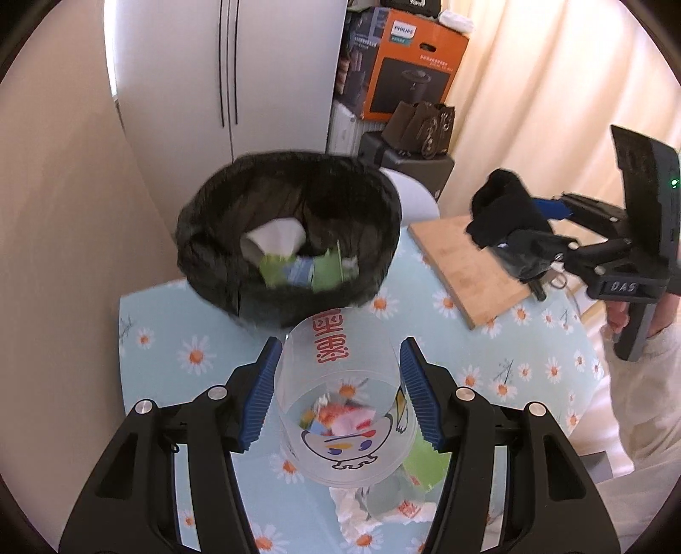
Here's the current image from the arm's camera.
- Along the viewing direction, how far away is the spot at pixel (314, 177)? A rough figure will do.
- 37 cm
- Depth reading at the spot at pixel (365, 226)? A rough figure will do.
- 38 cm
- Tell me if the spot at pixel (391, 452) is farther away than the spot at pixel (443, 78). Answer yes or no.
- no
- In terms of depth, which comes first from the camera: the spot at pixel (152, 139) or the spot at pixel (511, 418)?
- the spot at pixel (511, 418)
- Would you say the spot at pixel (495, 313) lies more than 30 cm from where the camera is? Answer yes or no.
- yes
